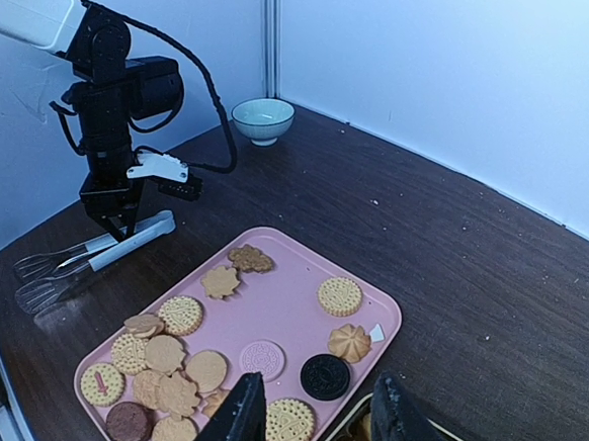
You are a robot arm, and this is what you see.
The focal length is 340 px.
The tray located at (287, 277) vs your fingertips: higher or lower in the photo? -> higher
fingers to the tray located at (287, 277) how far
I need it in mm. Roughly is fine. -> 299 mm
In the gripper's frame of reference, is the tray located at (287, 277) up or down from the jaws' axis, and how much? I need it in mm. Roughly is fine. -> 146 mm down
